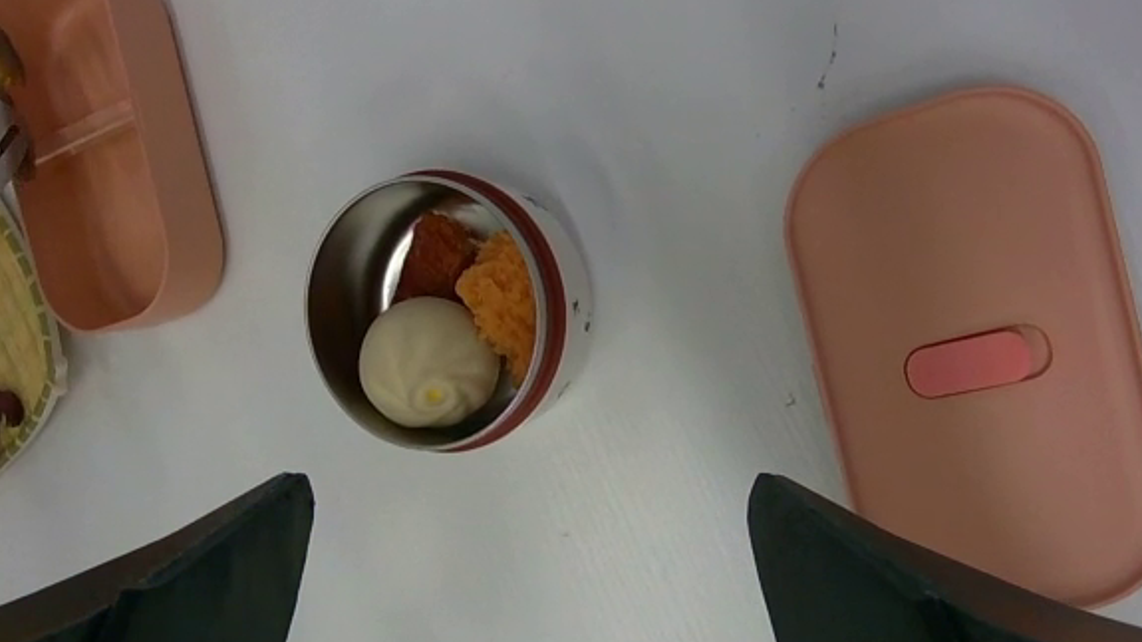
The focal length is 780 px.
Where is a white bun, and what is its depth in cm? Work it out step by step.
Pixel: (426, 362)
Edge pixels: (387, 310), (462, 420)
Span in the image = sqrt((462 - 387)^2 + (420 - 310)^2) = 133 px
Physical span ≈ 5.5 cm
Distance from the camera = focal length * physical span / span in the image = 780 * 5.5 / 133 = 32.3 cm
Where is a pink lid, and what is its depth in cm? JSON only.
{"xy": [986, 344], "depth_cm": 27.4}
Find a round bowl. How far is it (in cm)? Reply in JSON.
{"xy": [559, 303], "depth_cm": 30.1}
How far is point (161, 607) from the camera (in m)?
0.091
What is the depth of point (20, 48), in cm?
41.8
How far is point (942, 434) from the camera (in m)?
0.286
